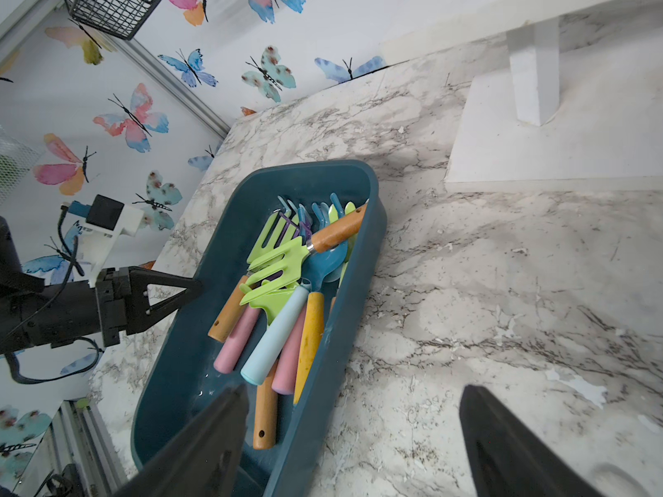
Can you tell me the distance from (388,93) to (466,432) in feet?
1.510

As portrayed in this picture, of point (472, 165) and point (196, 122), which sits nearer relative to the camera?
point (472, 165)

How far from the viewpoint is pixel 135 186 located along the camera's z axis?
71.7cm

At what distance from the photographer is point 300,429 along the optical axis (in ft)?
0.690

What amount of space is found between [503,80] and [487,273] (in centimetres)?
21.0

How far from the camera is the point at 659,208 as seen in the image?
0.191 metres

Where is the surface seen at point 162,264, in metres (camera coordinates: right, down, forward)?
(-0.390, 0.033, 0.668)

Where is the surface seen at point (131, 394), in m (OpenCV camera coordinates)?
(-0.350, 0.238, 0.509)

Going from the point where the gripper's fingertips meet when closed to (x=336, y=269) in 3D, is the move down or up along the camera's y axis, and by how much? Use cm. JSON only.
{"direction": "up", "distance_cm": 2.9}

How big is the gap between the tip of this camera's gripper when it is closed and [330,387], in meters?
0.158

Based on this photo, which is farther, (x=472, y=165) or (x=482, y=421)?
(x=472, y=165)

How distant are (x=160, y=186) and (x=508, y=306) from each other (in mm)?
818

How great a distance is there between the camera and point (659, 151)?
0.192 meters

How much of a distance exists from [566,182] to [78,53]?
35.57 inches

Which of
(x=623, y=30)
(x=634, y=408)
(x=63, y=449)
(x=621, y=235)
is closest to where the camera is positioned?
(x=634, y=408)

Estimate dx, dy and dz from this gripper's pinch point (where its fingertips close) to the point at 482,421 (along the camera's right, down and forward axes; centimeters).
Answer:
(3.8, -0.3, -1.6)

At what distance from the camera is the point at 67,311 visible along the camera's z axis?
0.297 m

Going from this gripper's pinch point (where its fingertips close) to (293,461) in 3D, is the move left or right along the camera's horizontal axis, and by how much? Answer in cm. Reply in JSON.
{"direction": "left", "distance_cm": 3.4}

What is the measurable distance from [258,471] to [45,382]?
646mm

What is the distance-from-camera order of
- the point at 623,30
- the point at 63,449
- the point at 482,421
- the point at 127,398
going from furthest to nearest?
the point at 63,449, the point at 127,398, the point at 623,30, the point at 482,421

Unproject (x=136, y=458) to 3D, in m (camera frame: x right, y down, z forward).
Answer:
(-0.206, 0.207, 0.308)

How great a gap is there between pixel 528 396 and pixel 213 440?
21.4 cm

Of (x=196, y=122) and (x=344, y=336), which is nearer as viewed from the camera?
(x=344, y=336)

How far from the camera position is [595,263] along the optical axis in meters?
0.200

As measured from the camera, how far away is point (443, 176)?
313 mm

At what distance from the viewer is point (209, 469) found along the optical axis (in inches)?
3.05

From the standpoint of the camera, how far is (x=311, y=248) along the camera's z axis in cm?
32.3
